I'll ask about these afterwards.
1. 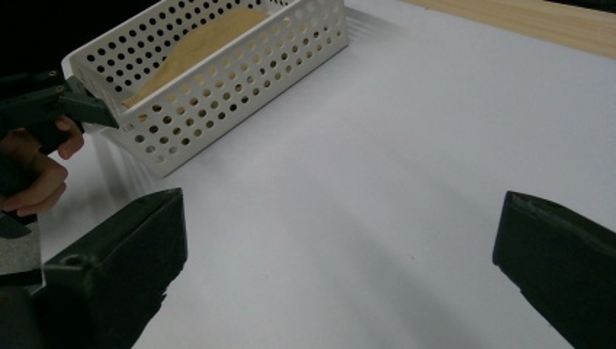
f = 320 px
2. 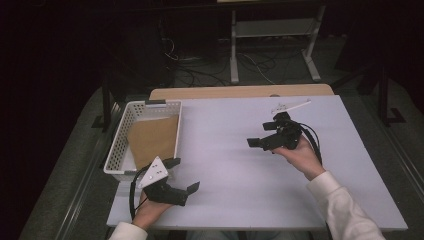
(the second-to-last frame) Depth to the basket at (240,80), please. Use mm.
317
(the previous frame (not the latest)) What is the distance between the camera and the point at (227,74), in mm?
304
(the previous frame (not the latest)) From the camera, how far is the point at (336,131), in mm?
305
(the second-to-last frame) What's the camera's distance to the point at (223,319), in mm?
225
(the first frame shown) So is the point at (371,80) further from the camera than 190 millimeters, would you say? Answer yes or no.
Yes
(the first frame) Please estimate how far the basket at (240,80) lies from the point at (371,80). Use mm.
136
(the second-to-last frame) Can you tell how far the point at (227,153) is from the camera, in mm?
326
